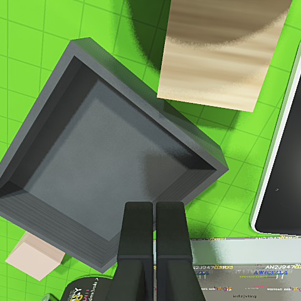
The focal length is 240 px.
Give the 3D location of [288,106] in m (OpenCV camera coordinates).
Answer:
(0.081, -0.025, 0.140)

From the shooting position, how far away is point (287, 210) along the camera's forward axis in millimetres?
174

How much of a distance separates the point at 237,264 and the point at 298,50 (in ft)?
0.49

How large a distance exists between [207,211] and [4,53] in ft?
0.59

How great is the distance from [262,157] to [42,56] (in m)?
0.16

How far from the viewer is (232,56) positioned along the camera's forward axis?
0.10 m

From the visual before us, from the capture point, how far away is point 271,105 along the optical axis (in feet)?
0.48

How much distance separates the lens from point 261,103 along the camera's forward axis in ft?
0.48

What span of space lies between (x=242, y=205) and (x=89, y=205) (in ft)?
0.40

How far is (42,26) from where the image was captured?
138 millimetres

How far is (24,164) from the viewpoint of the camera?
0.593 feet

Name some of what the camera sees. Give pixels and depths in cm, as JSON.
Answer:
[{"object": "block", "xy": [34, 256], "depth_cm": 18.5}, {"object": "cube", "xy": [220, 51], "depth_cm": 9.6}, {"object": "tray", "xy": [97, 157], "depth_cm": 17.2}]

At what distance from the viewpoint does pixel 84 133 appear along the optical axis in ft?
0.54

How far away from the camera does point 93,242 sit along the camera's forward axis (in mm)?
201

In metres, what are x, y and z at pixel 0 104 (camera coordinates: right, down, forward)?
(-0.102, -0.031, 0.163)
